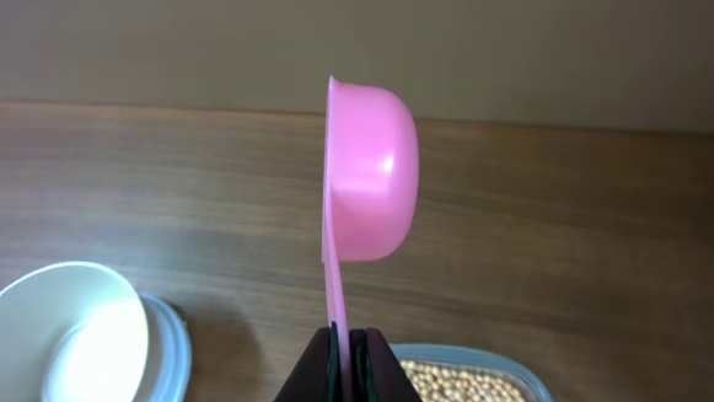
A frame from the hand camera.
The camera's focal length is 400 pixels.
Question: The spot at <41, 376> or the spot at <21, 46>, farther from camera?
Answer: The spot at <21, 46> is the farther one.

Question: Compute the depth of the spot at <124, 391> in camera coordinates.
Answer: It's about 352 millimeters away.

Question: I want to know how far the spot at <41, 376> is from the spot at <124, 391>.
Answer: I get 87 millimeters.

